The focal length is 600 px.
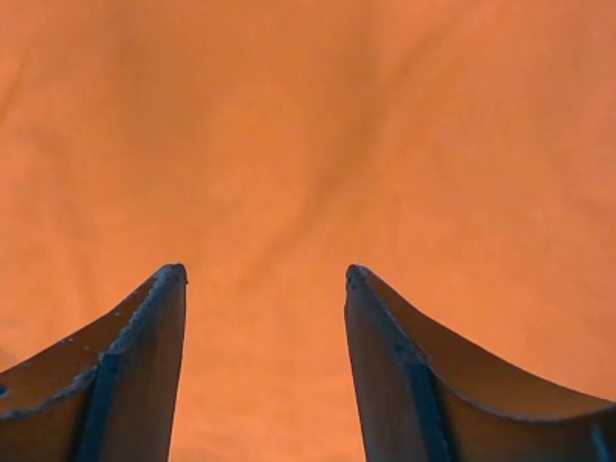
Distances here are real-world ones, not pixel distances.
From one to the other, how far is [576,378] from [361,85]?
6.08 inches

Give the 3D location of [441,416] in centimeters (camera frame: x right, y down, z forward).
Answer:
(1.5, 2.1, 7.1)

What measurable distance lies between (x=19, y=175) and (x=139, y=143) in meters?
0.05

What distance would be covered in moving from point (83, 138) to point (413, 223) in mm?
135

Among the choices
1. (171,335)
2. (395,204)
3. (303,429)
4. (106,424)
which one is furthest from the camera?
(303,429)

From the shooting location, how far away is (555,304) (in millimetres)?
255

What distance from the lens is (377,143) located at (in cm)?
23.5

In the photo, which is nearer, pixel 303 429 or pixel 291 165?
pixel 291 165

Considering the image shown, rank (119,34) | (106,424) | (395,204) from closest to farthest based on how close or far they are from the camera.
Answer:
(106,424) < (119,34) < (395,204)

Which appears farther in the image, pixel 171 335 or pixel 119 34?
pixel 119 34

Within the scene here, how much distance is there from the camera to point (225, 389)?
0.26m

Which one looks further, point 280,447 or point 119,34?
point 280,447

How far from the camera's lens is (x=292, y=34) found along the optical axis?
223mm

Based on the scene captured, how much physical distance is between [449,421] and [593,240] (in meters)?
0.20

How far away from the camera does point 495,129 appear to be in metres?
0.23

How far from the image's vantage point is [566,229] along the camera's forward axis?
0.807 ft

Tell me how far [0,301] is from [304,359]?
132 mm

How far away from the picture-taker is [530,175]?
0.24m

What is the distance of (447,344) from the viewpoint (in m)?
0.10

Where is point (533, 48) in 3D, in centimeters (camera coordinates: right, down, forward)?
(8.4, -6.9, 22.7)

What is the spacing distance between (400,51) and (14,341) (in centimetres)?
20.0

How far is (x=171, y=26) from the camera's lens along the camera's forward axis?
22.1 cm

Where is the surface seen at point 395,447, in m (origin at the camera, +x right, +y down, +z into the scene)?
(0.014, 0.034, 0.097)
